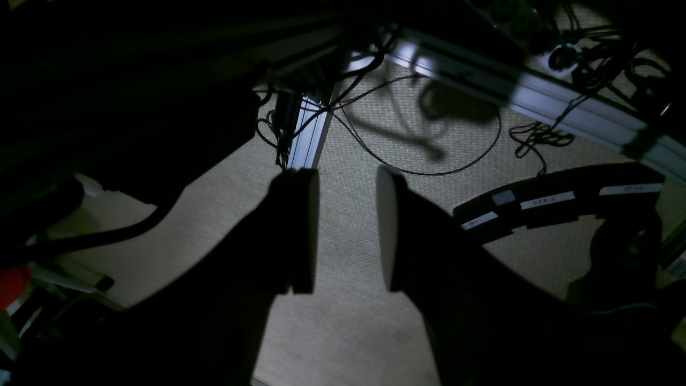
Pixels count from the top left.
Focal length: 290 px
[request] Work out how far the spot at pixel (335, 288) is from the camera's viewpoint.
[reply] About 75.7 centimeters
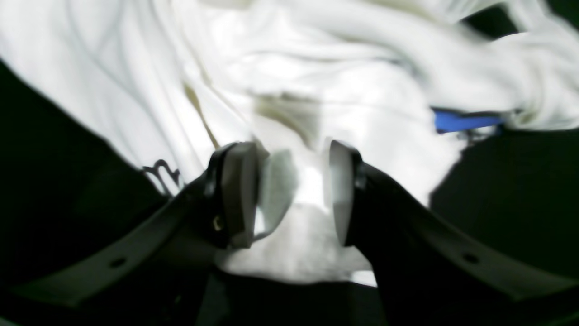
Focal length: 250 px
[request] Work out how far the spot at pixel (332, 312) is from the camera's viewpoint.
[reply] About 16.0 centimeters
